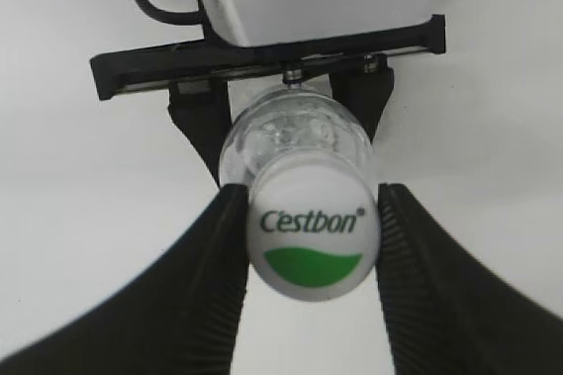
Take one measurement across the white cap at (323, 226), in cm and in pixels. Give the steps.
True size ≈ 2.9 cm
Edges: (247, 226), (379, 226)
Size in pixels = 379 - 247 = 132 px
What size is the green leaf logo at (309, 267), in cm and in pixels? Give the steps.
True size ≈ 1.8 cm
Edges: (269, 263), (351, 272)
Size in pixels = √((351 - 269)² + (272 - 263)²) = 82 px
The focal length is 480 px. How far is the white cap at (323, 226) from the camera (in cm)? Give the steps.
Distance = focal length · true size / size in pixels = 480 · 2.9 / 132 = 10.5 cm
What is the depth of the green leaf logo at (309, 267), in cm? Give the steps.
Distance = focal length · true size / size in pixels = 480 · 1.8 / 82 = 10.5 cm
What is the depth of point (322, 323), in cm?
27.9
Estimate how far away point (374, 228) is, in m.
0.107
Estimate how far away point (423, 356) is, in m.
0.080
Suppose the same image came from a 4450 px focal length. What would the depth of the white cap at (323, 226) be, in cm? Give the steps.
Distance = focal length · true size / size in pixels = 4450 · 2.9 / 132 = 97.8 cm
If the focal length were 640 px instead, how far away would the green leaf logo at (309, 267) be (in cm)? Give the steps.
Distance = focal length · true size / size in pixels = 640 · 1.8 / 82 = 14.0 cm
